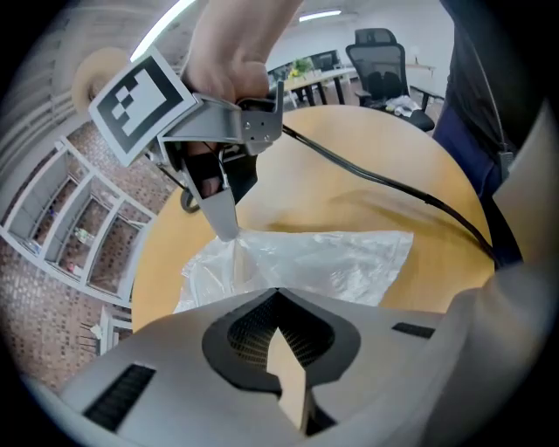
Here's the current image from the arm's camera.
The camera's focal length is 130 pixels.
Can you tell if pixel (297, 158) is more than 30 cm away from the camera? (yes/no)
no
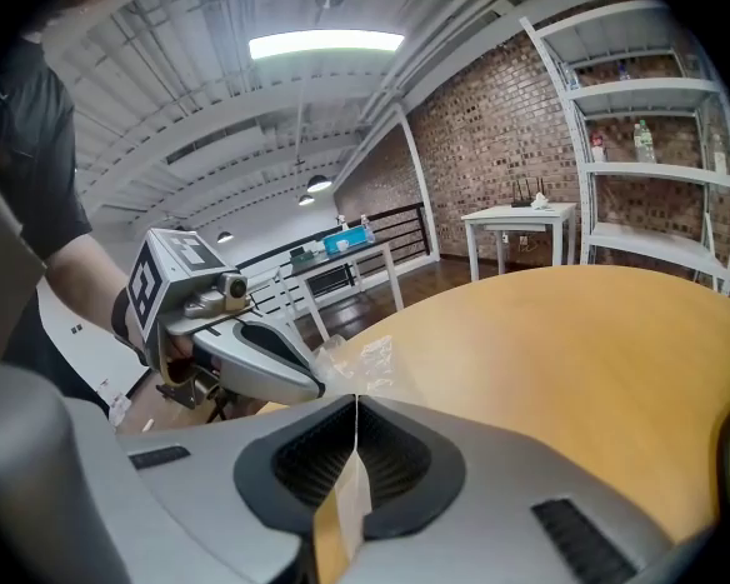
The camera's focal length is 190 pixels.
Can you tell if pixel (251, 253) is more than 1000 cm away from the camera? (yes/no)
no
